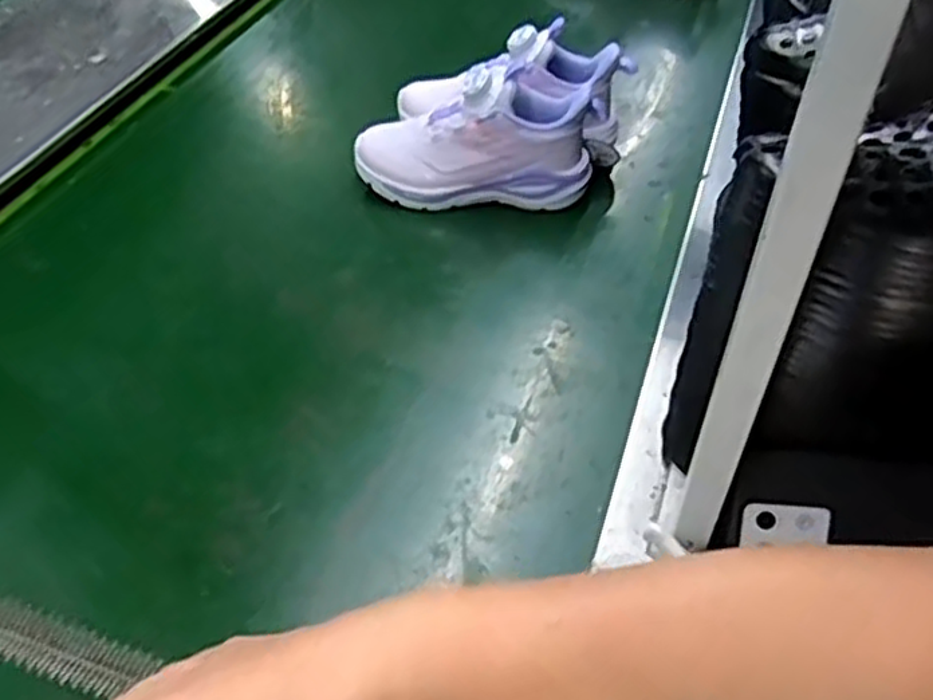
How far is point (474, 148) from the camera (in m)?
0.707
